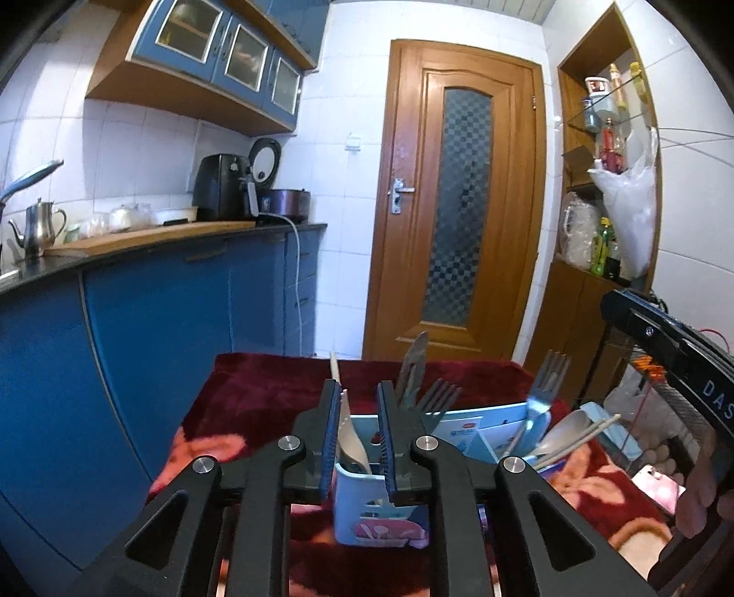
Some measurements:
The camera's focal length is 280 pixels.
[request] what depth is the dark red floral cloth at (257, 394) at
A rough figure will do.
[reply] around 37 centimetres
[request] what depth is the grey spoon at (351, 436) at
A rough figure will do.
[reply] around 19 centimetres
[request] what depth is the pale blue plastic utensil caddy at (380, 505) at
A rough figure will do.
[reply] around 16 centimetres
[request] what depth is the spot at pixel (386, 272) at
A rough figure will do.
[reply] around 144 centimetres
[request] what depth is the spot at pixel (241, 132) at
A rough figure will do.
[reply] around 123 centimetres
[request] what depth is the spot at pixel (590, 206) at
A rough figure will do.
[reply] around 85 centimetres
